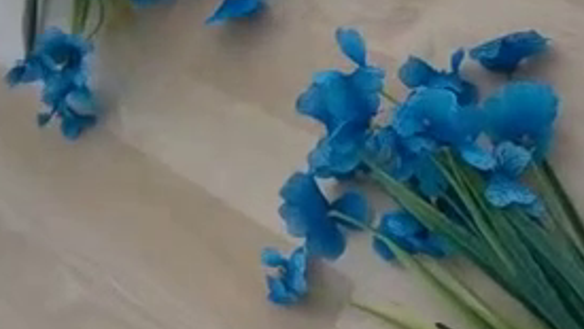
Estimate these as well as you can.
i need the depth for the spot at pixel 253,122 13.6 in
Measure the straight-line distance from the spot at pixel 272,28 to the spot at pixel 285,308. 6.0 in
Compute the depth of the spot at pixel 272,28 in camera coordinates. 14.4 in
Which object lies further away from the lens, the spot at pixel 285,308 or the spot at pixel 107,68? the spot at pixel 107,68
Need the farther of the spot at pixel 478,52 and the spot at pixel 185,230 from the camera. the spot at pixel 185,230
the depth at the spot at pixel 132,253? 13.8 in
